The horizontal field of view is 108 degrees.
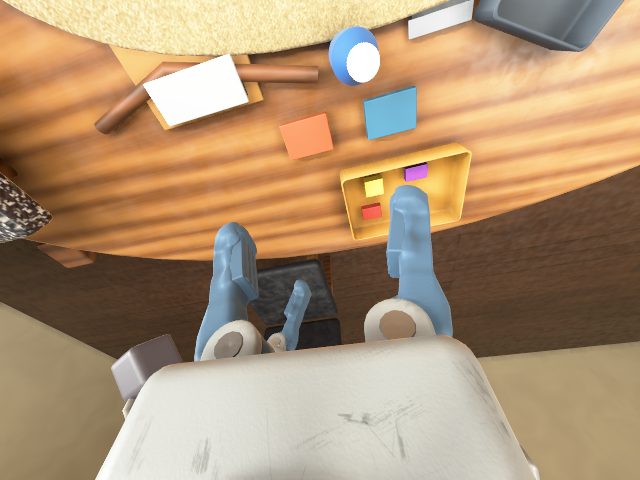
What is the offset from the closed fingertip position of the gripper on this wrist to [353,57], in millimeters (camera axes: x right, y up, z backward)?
(30, 148, -79)

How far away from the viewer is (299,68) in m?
0.332

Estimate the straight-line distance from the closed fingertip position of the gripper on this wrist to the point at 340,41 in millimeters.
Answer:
228

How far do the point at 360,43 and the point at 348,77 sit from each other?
0.043m

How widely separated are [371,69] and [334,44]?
0.254ft

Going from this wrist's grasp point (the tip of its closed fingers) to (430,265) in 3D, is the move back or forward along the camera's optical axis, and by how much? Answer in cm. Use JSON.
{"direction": "back", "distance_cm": 4.6}

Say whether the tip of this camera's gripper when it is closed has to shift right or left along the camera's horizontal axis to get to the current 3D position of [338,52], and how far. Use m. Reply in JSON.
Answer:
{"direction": "right", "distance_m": 0.020}

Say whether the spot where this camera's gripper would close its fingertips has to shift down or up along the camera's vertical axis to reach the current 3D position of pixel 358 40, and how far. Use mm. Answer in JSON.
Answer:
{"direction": "up", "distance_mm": 184}

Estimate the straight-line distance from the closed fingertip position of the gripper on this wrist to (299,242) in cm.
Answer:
45.2

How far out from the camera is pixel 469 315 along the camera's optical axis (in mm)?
2255

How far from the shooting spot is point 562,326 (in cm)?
240.4

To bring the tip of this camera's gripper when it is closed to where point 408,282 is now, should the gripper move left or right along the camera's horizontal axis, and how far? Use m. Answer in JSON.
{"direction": "right", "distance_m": 0.029}

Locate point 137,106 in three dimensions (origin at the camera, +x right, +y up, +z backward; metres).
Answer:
(-0.285, 0.209, -0.364)

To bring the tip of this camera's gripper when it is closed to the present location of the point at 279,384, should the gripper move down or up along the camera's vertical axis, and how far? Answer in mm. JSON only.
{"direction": "down", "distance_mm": 38}

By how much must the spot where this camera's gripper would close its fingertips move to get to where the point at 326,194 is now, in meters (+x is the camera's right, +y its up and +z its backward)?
(0.015, 0.085, -0.361)

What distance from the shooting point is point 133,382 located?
4.93 inches

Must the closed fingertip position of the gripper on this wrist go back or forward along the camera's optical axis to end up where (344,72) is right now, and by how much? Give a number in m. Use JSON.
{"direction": "forward", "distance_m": 0.123}

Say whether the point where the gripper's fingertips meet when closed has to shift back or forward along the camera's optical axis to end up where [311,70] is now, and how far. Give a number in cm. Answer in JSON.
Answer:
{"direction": "forward", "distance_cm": 21.0}

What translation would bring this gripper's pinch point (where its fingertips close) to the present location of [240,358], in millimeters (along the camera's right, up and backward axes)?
(-17, -37, 70)

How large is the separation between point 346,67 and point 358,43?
1.09 inches
